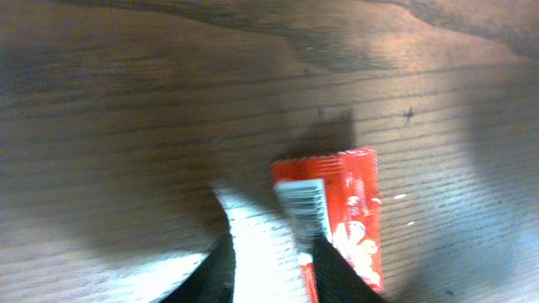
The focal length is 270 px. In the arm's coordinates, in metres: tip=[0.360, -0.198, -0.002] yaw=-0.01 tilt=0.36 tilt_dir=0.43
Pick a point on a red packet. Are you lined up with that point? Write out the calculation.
Red packet: pixel (326, 186)
Where the gripper would land: (262, 236)
Gap right in the picture ≈ 0.017 m
Gap up in the picture ≈ 0.024 m
Picture right, in the arm's axes = (cos(yaw), sin(yaw)) = (cos(-0.01), sin(-0.01)) = (1.000, -0.010)
Picture up, in the arm's axes = (-sin(yaw), cos(yaw)) = (0.010, 1.000)
Move = gap right · picture right + gap up · picture up = 0.017 · (1.000, -0.010) + 0.024 · (0.010, 1.000) = (0.017, 0.024) m
Goal = tip + move = (0.360, -0.198) + (0.017, 0.024) = (0.377, -0.174) m
Distance to move = √(0.017² + 0.024²) = 0.029 m
Lined up (within 0.02 m)? 0.029 ≥ 0.02, so no
